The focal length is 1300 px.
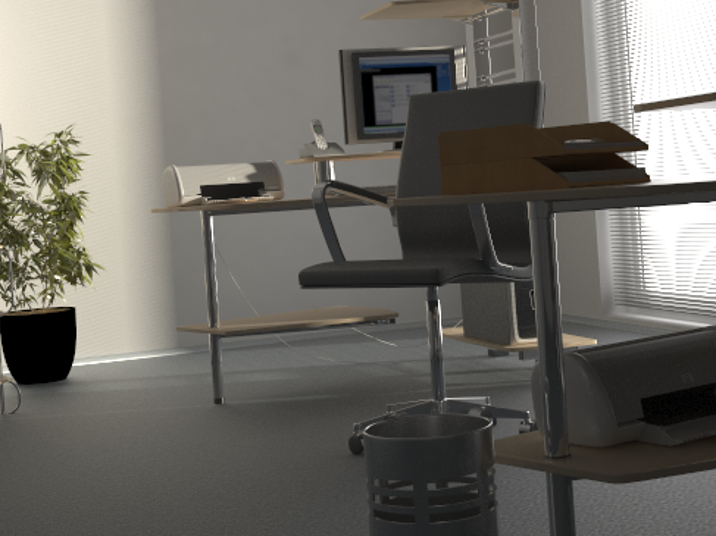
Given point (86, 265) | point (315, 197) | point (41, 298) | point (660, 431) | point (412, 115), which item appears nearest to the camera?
point (660, 431)

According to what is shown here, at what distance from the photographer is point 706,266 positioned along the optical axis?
5.80 metres

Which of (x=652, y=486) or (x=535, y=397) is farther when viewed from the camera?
(x=652, y=486)

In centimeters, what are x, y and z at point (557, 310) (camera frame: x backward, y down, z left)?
(-218, 7, -34)

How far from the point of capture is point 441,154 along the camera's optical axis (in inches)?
94.2

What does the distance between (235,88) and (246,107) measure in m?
0.11

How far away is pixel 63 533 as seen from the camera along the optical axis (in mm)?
3116

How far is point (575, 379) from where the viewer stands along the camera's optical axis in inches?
88.7

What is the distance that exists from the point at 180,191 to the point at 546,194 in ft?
9.94

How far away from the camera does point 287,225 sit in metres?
6.71

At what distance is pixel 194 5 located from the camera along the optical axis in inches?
257

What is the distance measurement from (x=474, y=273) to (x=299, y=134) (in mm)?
3276

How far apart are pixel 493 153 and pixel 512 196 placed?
217 mm

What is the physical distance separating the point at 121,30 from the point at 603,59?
2.38 metres

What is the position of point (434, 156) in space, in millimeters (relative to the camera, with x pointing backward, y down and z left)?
(-4044, -349, -239)

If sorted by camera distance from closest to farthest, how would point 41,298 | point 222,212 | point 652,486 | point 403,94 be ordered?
point 652,486 → point 222,212 → point 403,94 → point 41,298

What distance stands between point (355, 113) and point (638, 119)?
1.77 m

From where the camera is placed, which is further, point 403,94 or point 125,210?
point 125,210

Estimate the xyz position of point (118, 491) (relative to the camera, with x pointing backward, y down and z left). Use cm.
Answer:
(-353, 59, 63)

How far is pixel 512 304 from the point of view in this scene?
189 inches

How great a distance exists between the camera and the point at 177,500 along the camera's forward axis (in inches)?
133

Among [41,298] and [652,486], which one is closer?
[652,486]

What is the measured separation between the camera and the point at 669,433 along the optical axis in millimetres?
2249
